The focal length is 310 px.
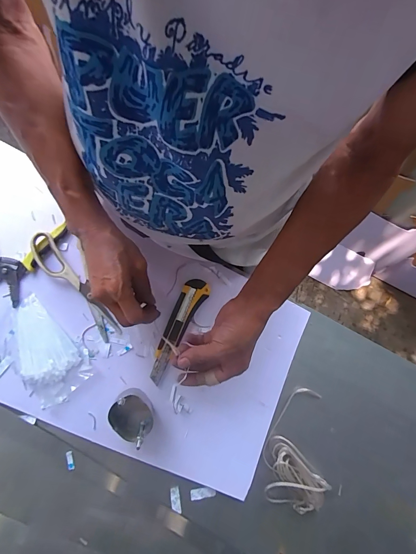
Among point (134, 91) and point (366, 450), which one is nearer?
point (134, 91)

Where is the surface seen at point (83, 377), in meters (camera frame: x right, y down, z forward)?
(-0.185, 0.149, 0.463)

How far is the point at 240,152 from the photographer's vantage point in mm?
281

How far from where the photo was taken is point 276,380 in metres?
0.522

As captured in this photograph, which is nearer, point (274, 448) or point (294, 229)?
point (294, 229)

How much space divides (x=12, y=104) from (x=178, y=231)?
0.701ft

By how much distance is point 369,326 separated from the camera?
1410 mm

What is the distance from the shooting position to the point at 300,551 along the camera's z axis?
19.30 inches

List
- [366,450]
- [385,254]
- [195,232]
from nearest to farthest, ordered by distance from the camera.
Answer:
[195,232] < [366,450] < [385,254]

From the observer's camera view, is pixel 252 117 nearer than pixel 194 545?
Yes

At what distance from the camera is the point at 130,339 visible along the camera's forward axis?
0.490 metres

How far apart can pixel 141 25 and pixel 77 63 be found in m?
0.055

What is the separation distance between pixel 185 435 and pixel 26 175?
1.561 ft

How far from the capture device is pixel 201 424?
49.1 centimetres

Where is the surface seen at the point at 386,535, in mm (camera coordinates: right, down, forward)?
(282, 410, 495)

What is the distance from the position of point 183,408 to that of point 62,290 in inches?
10.38

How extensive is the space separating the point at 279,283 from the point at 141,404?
284 mm

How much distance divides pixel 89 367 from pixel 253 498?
32.8 cm

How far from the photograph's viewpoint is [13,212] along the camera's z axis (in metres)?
0.480

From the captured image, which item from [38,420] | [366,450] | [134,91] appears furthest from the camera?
[366,450]

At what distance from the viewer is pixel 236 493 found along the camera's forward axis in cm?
48.4

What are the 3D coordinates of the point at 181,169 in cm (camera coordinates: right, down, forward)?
(-2.3, -9.4, 27.4)

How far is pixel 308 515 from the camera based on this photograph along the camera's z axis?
0.505m
